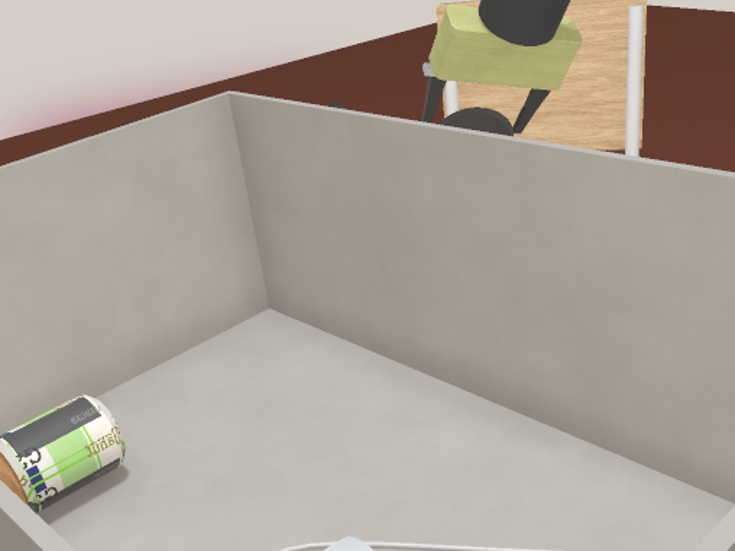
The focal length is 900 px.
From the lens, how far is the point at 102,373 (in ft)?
2.563

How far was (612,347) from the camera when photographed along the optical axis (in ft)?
1.958

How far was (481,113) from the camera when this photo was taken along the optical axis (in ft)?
2.688

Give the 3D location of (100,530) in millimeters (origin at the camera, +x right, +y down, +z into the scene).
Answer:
(-188, 179, 618)

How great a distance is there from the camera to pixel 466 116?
2.690ft

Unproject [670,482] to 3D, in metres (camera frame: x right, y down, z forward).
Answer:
(0.203, 0.139, 0.597)

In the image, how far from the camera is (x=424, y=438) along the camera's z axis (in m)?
0.672

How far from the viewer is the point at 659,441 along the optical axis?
0.598 metres

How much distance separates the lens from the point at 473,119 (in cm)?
82.4

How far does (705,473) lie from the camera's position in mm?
580

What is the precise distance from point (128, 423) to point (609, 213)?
0.425 m

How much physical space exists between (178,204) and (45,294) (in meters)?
0.142

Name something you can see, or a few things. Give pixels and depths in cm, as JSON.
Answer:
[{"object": "jar", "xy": [57, 451], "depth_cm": 62.5}]
